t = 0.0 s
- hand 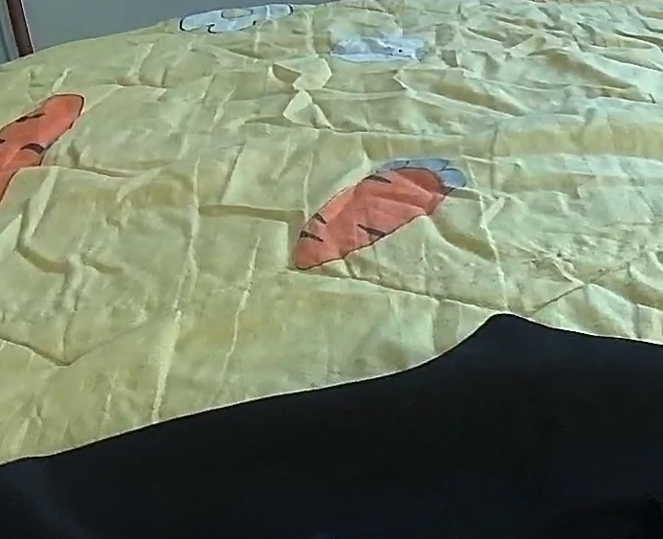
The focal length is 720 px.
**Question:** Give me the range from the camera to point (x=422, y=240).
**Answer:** 0.288 meters

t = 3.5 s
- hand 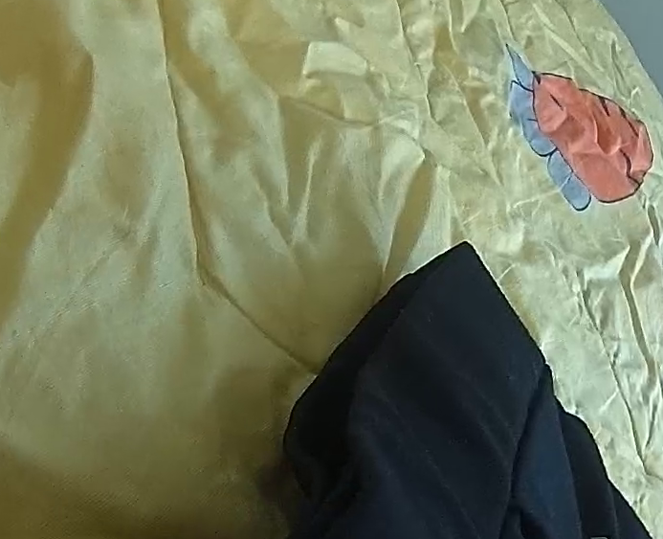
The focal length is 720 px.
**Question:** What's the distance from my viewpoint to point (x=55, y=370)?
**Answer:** 0.129 meters

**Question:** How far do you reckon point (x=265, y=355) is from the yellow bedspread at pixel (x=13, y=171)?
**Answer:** 0.073 meters

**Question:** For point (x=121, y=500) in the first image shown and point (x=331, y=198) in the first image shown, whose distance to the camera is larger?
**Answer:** Point (x=331, y=198) in the first image shown

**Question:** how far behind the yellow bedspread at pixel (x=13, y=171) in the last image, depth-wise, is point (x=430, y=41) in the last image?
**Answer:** 0.165 meters

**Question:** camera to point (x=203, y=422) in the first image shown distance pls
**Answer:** 0.202 meters

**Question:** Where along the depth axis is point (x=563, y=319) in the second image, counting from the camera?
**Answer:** 0.285 meters

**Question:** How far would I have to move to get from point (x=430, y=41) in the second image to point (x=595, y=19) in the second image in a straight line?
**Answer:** 0.368 meters

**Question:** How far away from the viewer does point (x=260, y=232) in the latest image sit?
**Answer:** 0.186 meters

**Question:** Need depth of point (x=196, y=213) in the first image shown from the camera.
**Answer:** 0.332 meters

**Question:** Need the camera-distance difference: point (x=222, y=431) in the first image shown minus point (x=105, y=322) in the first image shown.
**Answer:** -0.075 meters

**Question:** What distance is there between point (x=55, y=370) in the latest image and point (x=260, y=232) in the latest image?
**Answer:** 0.072 meters

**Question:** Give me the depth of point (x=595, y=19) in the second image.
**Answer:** 0.592 meters

